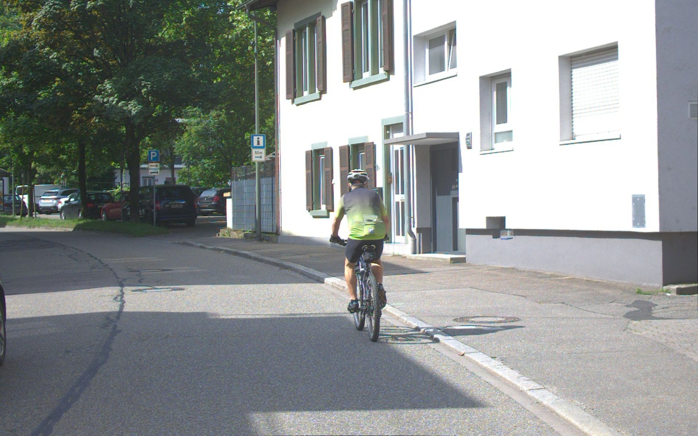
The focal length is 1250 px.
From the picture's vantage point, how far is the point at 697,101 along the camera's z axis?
56.1 feet

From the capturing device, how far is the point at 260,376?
10.4 m

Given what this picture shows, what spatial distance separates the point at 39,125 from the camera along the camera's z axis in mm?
53599

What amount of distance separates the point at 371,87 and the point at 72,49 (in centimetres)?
2511

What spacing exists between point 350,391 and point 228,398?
1009 mm

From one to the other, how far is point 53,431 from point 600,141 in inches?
482

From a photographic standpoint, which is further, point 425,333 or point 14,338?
point 425,333

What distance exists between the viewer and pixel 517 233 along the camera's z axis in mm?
21976

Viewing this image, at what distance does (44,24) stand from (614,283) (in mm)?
33044

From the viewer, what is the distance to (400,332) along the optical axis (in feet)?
44.7

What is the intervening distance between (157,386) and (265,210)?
28.5 metres

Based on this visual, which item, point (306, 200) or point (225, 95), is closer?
point (306, 200)

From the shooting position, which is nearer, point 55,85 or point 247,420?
point 247,420

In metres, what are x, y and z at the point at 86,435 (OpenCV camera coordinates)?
(-1.65, 1.40, 7.90)

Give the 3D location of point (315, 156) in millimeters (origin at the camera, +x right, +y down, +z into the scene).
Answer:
(-834, -1499, 32714)

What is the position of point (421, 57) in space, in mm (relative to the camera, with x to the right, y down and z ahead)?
(1538, -3175, 25490)

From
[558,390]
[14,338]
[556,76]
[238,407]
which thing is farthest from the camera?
[556,76]

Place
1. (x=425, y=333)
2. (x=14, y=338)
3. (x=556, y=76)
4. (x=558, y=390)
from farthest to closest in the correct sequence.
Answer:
(x=556, y=76)
(x=425, y=333)
(x=14, y=338)
(x=558, y=390)

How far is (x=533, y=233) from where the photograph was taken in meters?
21.0

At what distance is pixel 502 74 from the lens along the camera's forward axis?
21942 mm

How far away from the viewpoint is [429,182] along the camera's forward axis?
25392 millimetres

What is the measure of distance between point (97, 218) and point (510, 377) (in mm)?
47169

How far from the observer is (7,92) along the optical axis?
56542mm
